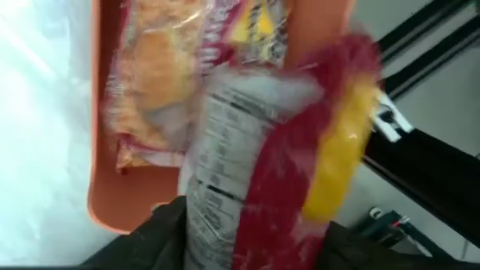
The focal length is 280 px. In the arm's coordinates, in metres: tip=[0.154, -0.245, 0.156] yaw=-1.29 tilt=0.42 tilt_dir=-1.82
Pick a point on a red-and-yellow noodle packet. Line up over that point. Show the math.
Red-and-yellow noodle packet: at (266, 164)
Going straight down, the gripper lands at: (180, 129)
Offset right in the picture ≈ -0.006 m (as if seen from straight overhead; perspective puts the point's pixel right of the landing spot)
Offset up in the picture ≈ 0.038 m (as if seen from straight overhead; perspective puts the point's pixel below the landing spot)
Picture right, in the arm's axes = (cos(yaw), sin(yaw)) = (cos(-1.29), sin(-1.29)) = (0.277, -0.961)
Picture up, in the arm's axes = (-sin(yaw), cos(yaw)) = (0.961, 0.277)
Move = offset right × picture right + offset up × picture up = -0.006 × (0.277, -0.961) + 0.038 × (0.961, 0.277) = (0.035, 0.016) m
New position = tip + move = (0.154, -0.245) + (0.035, 0.016) = (0.189, -0.229) m
Distance to move = √(0.035² + 0.016²) = 0.038 m
Lined up already (within 0.02 m)? 0.038 ≥ 0.02, so no
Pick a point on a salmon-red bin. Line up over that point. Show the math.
Salmon-red bin: at (115, 203)
Going straight down, the gripper lands at: (180, 129)
Offset right in the picture ≈ -0.046 m
Offset up in the picture ≈ -0.064 m
Picture right, in the arm's axes = (cos(yaw), sin(yaw)) = (cos(-1.29), sin(-1.29)) = (0.277, -0.961)
Picture up, in the arm's axes = (-sin(yaw), cos(yaw)) = (0.961, 0.277)
Move = offset right × picture right + offset up × picture up = -0.046 × (0.277, -0.961) + (-0.064) × (0.961, 0.277) = (-0.074, 0.026) m
New position = tip + move = (0.154, -0.245) + (-0.074, 0.026) = (0.080, -0.219) m
Distance to move = √((-0.074)² + 0.026²) = 0.078 m
Lined up already (within 0.02 m)? 0.078 ≥ 0.02, so no
